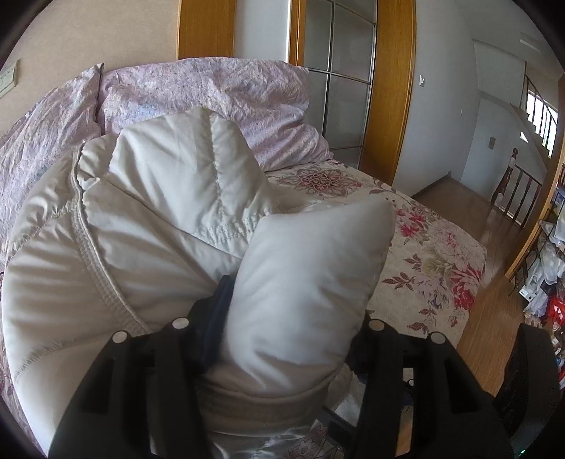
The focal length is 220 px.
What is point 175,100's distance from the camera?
352mm

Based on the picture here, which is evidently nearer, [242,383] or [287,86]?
[242,383]

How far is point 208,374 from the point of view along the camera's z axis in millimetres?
63

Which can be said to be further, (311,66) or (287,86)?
(311,66)

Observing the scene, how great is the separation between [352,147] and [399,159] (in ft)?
1.209

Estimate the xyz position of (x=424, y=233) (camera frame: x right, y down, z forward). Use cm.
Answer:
(27.2, 0.6, 35.0)

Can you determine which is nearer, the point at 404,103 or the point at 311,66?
the point at 311,66

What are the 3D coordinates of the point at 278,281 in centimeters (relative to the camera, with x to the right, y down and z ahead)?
(-0.1, 1.8, 7.7)

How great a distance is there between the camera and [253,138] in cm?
45.3

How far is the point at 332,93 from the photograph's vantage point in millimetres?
1107

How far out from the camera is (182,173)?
4.78 inches

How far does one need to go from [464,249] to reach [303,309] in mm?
431

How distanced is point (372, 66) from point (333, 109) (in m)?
0.532

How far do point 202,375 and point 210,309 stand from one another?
2.9cm

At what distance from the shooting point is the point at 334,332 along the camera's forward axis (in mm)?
70

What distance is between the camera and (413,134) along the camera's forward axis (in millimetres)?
1360

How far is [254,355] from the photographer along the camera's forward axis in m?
0.066
